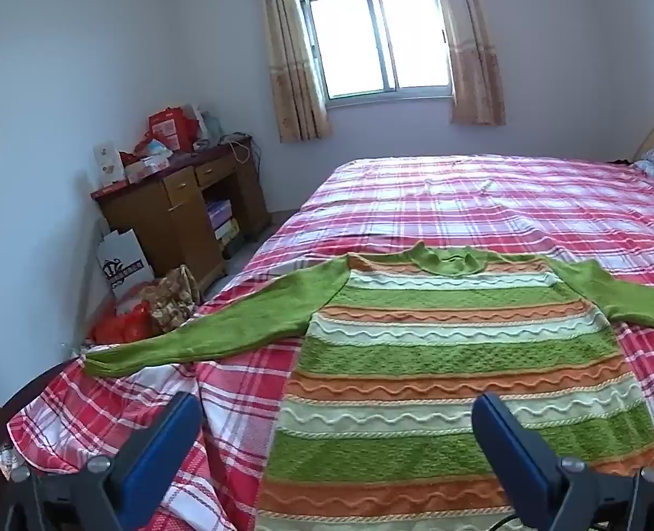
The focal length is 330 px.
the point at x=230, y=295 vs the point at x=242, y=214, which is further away the point at x=242, y=214
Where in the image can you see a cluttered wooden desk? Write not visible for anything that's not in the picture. x=178, y=200
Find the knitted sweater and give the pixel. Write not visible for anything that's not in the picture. x=450, y=397
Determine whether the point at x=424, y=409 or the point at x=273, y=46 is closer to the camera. the point at x=424, y=409
